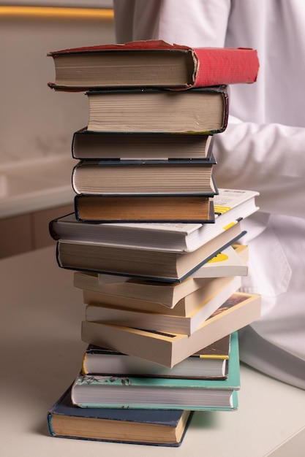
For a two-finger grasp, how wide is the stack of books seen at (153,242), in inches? Maybe 8.0 inches.
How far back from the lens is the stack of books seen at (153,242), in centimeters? Approximately 97.3 centimeters.
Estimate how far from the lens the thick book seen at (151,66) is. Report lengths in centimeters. 93.4 centimeters.
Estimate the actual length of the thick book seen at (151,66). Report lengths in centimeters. around 20.0 centimeters
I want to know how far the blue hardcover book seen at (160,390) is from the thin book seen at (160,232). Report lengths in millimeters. About 178 millimeters.
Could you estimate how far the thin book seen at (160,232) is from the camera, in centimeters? Somewhere near 96.4 centimeters.
